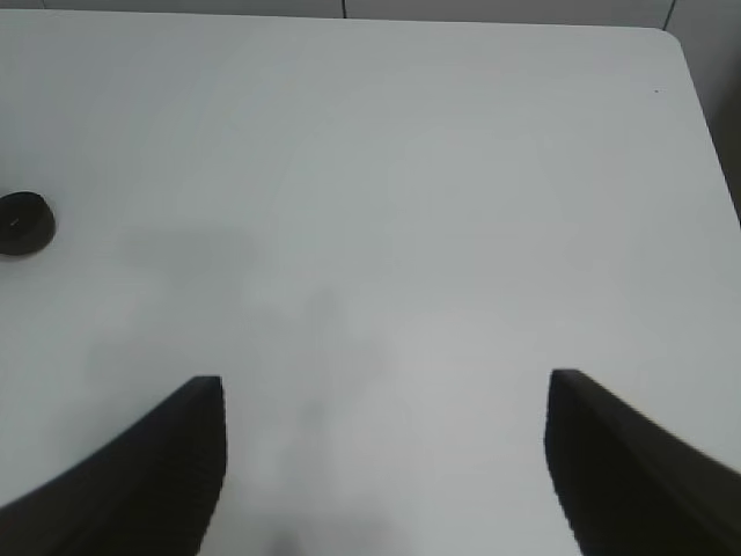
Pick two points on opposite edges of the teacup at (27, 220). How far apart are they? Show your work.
Actual size: about 4.8 cm
Opposite edges: (27, 191), (27, 255)
Size in pixels = 255 - 191 = 64 px
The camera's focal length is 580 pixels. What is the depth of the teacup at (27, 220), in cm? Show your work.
Distance = focal length * actual size / size in pixels = 580 * 4.8 / 64 = 43.5 cm
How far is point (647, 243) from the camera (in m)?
0.44
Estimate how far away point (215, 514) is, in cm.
32.5
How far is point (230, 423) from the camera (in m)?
0.35
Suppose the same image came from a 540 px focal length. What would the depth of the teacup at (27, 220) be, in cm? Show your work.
Distance = focal length * actual size / size in pixels = 540 * 4.8 / 64 = 40.5 cm
